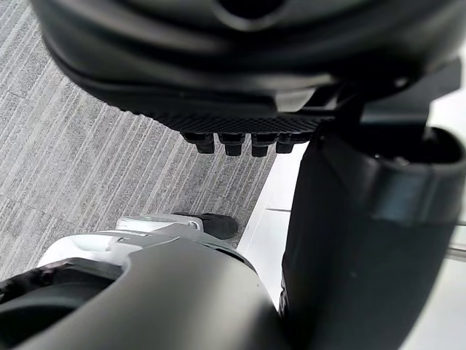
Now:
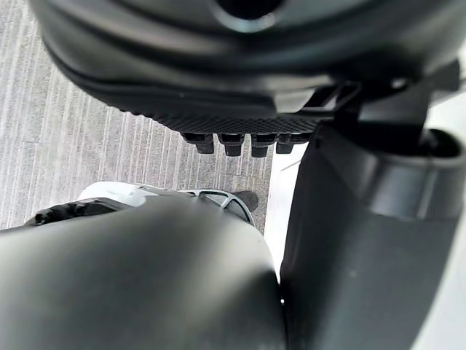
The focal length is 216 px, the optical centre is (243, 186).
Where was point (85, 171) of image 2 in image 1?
[65, 145]
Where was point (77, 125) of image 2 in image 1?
[74, 95]
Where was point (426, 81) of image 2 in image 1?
on the gripper
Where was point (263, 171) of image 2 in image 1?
[248, 201]
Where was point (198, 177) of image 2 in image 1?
[182, 187]
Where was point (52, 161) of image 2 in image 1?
[32, 123]
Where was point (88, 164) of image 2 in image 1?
[71, 138]
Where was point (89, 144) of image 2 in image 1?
[80, 118]
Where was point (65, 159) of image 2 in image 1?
[48, 125]
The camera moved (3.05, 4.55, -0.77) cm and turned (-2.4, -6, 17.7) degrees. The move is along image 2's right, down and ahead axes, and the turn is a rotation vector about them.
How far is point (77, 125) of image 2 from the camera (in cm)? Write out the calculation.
In image 1: (74, 95)
Lens distortion: small
Corrected for the turn = (74, 95) rotated by (2.4, 6, -17.7) degrees = (87, 141)
Shift in y = 141 − 125 = 16 px
Pixels from centre = 141 − 186 = -45 px
Depth = (focal length × move down − pixels from centre × move ahead) / shift = (216 × 4.55 − (-45) × (-0.77)) / 16 = (982.8 − 34.65) / 16 = 948.15 / 16 = 59.3 cm
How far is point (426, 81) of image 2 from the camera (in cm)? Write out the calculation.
In image 1: it moves with the camera, so can't triangulate
Estimated depth ≈ 4.5 cm
